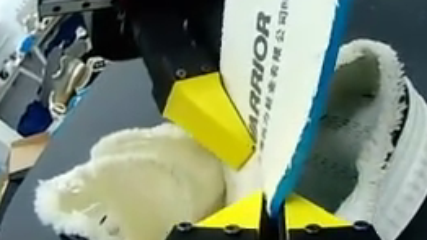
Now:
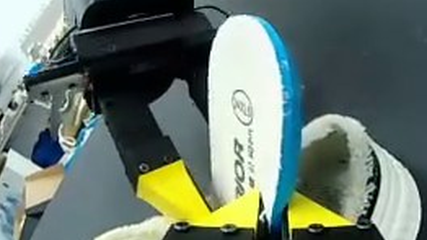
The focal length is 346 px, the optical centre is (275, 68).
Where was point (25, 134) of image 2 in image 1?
[12, 106]
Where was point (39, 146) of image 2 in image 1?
[26, 117]
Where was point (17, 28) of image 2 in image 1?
out of view
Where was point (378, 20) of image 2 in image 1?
out of view
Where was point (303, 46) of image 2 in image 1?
hidden
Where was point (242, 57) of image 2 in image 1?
moved
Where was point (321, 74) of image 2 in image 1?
hidden
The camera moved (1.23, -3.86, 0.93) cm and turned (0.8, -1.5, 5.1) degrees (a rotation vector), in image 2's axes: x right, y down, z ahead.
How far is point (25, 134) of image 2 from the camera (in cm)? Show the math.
Same point in image 1: (12, 106)
Lens distortion: too large to triangulate
Depth by eye ≈ 341.6 cm
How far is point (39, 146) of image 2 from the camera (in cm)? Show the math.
Same point in image 1: (26, 117)
Lens distortion: too large to triangulate
Depth by eye ≈ 331.3 cm
